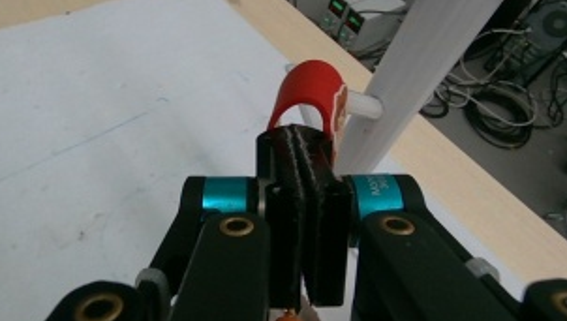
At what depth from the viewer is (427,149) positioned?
34.3cm

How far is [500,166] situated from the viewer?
1.248m

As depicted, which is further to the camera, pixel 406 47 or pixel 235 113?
pixel 235 113

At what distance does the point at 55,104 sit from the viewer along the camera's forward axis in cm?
27.4

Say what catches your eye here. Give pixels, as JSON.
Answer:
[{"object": "red strap", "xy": [305, 85]}]

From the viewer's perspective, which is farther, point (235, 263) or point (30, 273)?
point (30, 273)

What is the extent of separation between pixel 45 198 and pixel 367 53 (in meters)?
1.299

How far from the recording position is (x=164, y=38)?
0.335 metres

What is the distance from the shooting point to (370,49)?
140.1 cm

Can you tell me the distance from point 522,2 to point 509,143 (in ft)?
1.418

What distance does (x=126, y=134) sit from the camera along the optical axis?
273mm

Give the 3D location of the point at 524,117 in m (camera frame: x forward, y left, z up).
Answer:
(1.355, -0.761, 0.139)

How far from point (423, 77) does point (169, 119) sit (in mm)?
203

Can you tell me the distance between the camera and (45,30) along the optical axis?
1.016ft

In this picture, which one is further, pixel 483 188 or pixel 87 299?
pixel 483 188

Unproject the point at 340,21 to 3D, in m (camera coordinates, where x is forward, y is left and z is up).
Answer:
(1.320, -0.182, 0.449)

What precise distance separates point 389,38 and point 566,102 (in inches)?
24.95

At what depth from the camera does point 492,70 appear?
4.675ft
